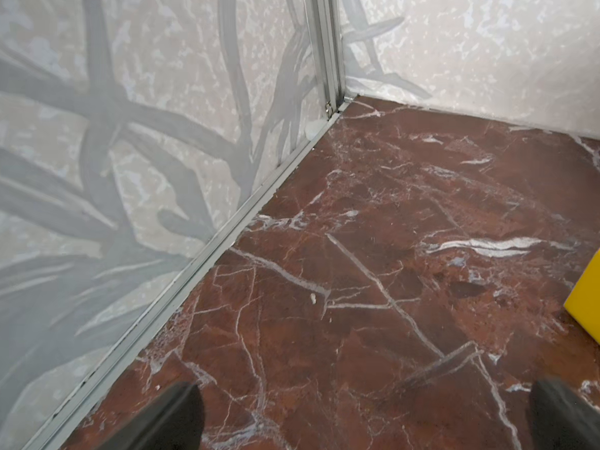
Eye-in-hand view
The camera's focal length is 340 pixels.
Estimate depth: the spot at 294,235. 325 millimetres
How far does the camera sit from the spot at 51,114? 261 millimetres
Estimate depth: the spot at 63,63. 257 millimetres
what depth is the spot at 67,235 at 290 millimetres
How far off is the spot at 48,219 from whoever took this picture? 277 millimetres
